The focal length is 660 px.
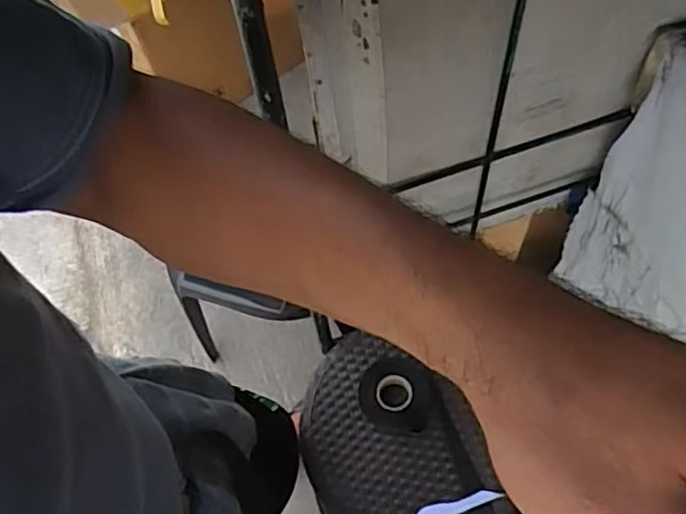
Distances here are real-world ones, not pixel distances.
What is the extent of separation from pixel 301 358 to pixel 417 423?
2.455 feet

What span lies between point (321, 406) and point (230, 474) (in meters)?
0.327

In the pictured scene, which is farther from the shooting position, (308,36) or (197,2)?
(197,2)

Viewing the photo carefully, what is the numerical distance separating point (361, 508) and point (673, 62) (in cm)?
61.9

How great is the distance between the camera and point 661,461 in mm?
157

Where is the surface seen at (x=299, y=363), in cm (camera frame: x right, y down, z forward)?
(-10.4, 25.4, 157.9)

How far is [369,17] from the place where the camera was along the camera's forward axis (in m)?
0.524

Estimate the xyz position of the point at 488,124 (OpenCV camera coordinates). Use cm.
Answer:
(15.4, -14.0, 70.1)

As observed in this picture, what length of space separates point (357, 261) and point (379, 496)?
677 mm

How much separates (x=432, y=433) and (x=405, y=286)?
686 millimetres

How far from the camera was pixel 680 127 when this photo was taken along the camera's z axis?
65.6 cm

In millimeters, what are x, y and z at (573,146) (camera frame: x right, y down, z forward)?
(272, -130, 778)

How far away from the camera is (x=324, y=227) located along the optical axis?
9.74 inches

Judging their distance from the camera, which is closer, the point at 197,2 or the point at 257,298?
the point at 257,298

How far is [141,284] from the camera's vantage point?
69.70 inches

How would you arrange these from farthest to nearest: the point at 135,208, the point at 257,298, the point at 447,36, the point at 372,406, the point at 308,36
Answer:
the point at 257,298 → the point at 372,406 → the point at 447,36 → the point at 308,36 → the point at 135,208

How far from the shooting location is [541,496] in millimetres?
173

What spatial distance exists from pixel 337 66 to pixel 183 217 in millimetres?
314

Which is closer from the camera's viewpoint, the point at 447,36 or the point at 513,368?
the point at 513,368

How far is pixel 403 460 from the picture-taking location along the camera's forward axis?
85.5cm

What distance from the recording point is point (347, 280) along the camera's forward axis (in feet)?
0.804

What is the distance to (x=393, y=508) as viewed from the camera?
0.832 meters

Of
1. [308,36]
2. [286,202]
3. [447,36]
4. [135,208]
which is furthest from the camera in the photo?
[447,36]
